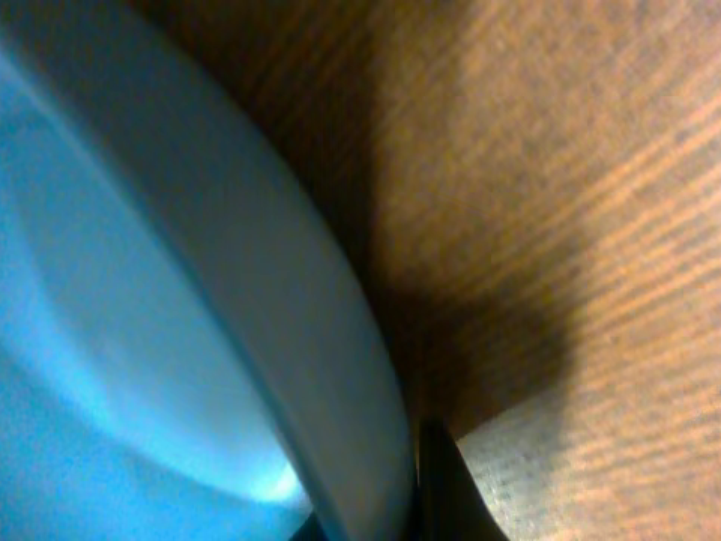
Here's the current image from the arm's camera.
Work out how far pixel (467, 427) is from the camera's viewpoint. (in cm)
9.4

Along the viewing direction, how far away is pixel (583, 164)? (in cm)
6.7

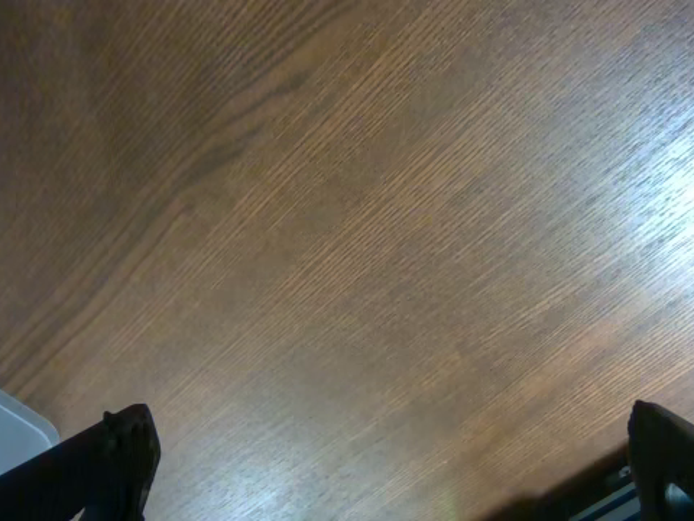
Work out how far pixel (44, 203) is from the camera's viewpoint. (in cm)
28.3

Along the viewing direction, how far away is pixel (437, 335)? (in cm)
28.8

